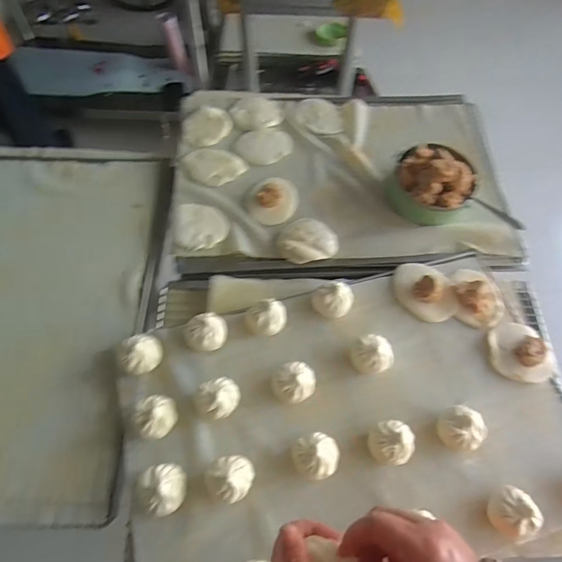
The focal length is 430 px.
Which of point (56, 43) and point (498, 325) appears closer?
point (498, 325)

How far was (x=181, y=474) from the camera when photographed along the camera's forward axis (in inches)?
20.70

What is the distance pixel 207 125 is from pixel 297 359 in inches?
19.33

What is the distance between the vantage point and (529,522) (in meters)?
0.498

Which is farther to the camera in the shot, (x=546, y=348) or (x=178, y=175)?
(x=178, y=175)

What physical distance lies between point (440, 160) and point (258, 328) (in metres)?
0.402

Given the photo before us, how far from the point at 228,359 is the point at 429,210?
411mm

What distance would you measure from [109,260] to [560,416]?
2.337 feet

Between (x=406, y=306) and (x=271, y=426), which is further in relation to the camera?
(x=406, y=306)

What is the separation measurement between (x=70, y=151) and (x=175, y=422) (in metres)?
0.576

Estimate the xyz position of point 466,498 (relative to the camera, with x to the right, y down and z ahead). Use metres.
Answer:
(0.232, 0.272, 0.534)

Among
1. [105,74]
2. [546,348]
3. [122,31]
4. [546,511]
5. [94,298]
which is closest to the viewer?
[546,511]

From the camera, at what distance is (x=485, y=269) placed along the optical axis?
0.719 metres

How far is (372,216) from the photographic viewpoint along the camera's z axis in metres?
0.763

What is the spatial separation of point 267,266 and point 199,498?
0.346 m

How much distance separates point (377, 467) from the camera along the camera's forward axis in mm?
548

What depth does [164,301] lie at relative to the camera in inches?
26.88

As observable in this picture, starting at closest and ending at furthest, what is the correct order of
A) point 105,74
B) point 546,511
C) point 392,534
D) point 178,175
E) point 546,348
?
point 392,534 → point 546,511 → point 546,348 → point 178,175 → point 105,74

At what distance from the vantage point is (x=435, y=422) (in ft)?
1.861

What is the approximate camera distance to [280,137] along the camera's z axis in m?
0.823

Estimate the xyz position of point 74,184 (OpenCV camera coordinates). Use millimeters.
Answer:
(-369, -174, 779)

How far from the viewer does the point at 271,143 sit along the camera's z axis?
2.677 feet

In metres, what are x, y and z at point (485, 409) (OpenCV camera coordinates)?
(0.285, 0.178, 0.591)
